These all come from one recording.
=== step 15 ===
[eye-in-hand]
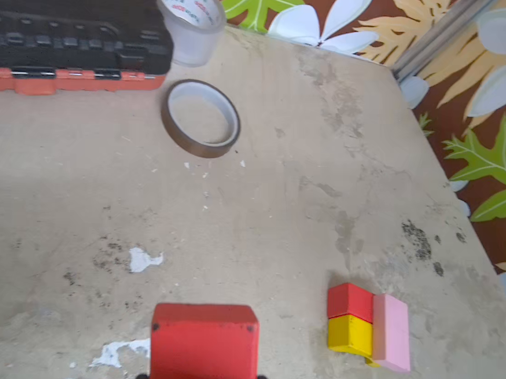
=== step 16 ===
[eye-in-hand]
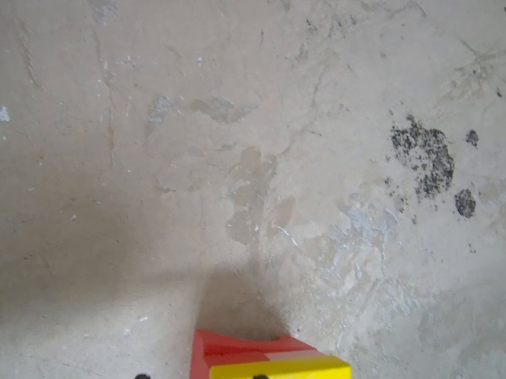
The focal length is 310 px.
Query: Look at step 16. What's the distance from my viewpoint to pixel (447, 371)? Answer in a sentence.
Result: It's roughly 0.220m from the lens.
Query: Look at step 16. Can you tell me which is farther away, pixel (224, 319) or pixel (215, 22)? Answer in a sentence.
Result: I'd go with pixel (215, 22).
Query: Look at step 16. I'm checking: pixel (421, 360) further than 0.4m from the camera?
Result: no
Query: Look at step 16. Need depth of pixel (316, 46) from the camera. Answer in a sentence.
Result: It's 0.238m away.
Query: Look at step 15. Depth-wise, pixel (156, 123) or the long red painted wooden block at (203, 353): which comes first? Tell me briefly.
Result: the long red painted wooden block at (203, 353)
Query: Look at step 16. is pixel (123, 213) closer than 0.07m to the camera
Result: no
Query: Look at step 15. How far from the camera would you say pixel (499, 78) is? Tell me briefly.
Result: Depth: 0.628m.
